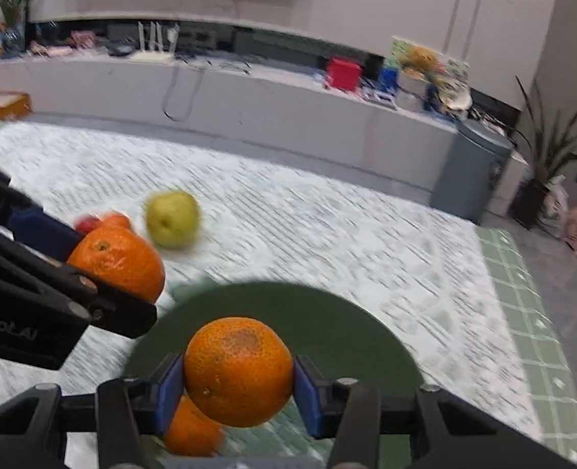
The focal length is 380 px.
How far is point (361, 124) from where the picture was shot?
5.184 ft

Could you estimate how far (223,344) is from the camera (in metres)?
0.127

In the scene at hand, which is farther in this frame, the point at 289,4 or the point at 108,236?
the point at 289,4

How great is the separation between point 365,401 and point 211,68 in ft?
5.470

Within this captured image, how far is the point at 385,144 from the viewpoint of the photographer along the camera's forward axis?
5.298ft

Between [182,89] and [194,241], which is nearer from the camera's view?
[194,241]

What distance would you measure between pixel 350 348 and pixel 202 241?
224 mm

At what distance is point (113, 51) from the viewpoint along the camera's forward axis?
5.250 ft

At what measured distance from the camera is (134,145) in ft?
1.968

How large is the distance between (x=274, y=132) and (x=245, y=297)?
1458 millimetres

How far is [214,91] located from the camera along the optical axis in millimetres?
1572

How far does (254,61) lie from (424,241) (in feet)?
5.023

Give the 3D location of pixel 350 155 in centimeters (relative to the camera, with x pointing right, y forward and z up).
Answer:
(27.9, 166.6, 35.2)

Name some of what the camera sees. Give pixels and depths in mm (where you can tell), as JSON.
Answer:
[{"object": "green plate", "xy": [296, 300], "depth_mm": 286}, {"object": "white lace cloth", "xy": [347, 255]}]

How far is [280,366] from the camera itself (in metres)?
0.128

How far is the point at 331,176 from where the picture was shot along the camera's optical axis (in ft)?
5.232

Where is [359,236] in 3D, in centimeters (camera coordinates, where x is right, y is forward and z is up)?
(9.6, 51.0, -0.1)

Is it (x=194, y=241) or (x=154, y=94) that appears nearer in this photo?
(x=194, y=241)
